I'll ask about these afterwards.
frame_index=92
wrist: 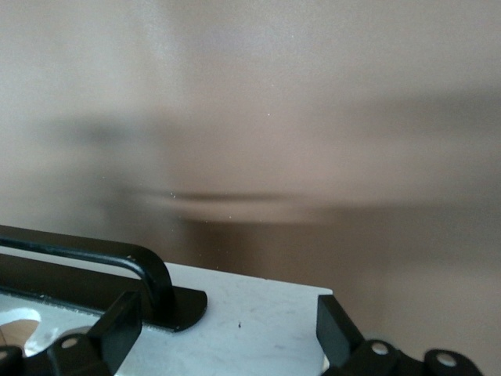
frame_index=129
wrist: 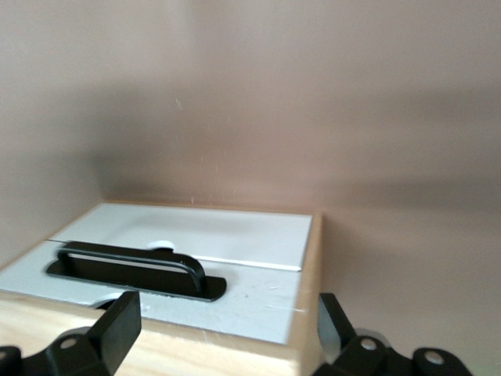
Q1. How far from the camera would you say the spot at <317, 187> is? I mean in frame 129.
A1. 36.9 cm

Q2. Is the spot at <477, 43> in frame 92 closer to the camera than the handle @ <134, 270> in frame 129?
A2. yes

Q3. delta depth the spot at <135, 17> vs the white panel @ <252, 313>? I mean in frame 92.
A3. 9.8 cm

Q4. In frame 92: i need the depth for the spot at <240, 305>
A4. 16.8 cm

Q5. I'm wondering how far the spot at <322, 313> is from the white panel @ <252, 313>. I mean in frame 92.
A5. 4.1 cm

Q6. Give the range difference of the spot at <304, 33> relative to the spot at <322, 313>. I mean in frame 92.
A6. 8.3 cm

